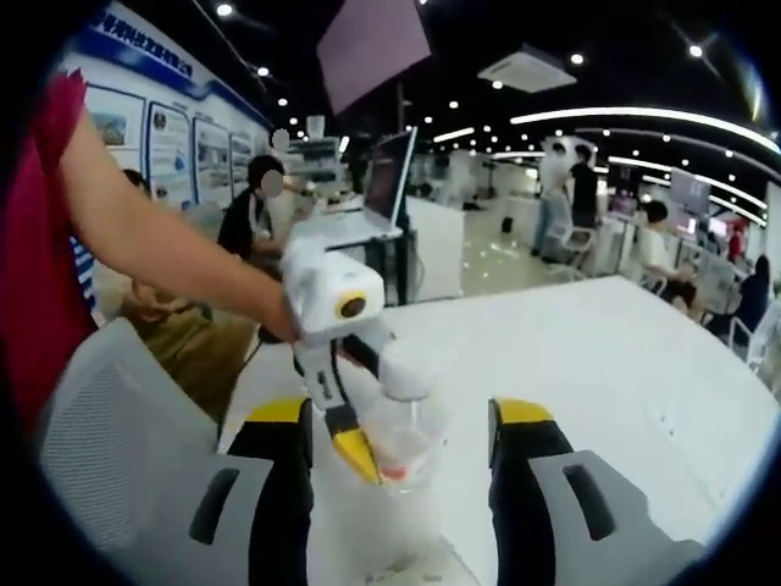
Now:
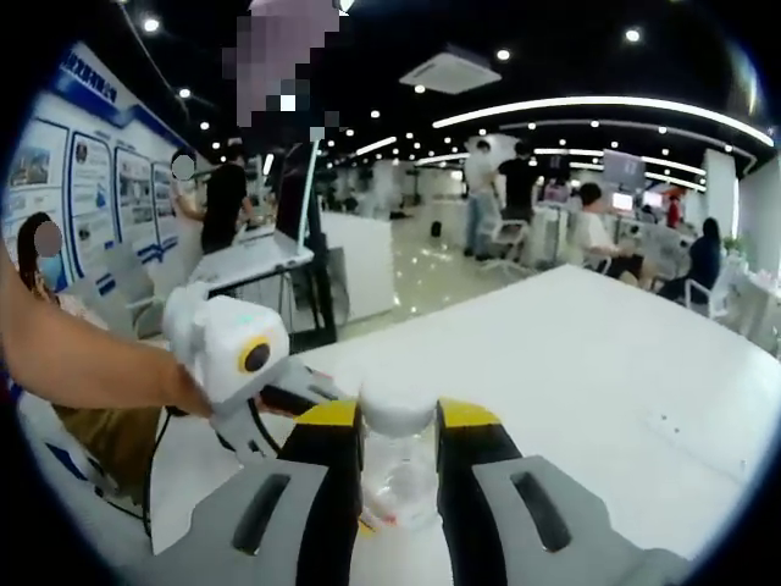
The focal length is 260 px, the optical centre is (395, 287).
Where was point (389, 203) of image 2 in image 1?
[464, 193]
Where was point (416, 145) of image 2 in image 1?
[493, 139]
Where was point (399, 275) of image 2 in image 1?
[466, 266]
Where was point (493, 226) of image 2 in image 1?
[563, 231]
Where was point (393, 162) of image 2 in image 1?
[470, 153]
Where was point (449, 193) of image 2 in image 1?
[523, 191]
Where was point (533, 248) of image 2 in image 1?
[598, 259]
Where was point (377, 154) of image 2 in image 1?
[454, 143]
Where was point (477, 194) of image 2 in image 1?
[549, 196]
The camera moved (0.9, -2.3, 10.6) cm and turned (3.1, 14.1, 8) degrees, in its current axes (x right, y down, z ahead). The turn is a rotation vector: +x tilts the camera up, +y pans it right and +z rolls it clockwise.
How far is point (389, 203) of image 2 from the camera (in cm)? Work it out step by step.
Match in image 1: (464, 193)
Lens distortion: small
With the camera's turn undone = (464, 193) rotated by (-3.1, -14.1, -8) degrees = (386, 207)
Shift in y = 207 − 203 = 4 px, too small to triangulate
Depth ≈ 487.4 cm
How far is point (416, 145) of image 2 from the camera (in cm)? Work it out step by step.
Match in image 1: (493, 139)
Lens distortion: too large to triangulate
Depth ≈ 451.1 cm
